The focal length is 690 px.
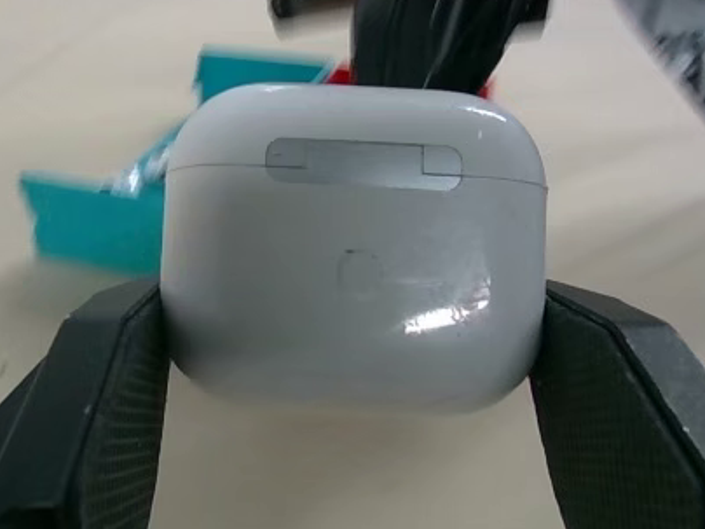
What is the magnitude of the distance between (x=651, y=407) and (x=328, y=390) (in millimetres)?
38

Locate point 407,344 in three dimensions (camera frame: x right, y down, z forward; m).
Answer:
(0.007, 0.010, 0.088)

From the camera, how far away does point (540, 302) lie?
0.094 m

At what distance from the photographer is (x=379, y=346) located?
88 millimetres

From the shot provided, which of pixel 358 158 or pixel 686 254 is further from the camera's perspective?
pixel 686 254

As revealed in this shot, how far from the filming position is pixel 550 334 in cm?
9.6

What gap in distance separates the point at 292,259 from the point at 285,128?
0.017 metres

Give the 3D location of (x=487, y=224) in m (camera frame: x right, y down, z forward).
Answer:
(0.017, -0.005, 0.091)

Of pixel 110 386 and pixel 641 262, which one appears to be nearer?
pixel 110 386

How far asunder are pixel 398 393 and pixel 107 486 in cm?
3.8

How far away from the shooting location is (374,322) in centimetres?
8.8

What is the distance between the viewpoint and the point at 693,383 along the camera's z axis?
0.071 meters

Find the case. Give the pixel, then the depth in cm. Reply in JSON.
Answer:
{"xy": [353, 245], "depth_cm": 8.8}

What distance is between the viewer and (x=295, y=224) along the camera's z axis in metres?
0.087

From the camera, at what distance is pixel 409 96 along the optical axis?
9.2 centimetres

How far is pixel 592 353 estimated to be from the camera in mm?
84
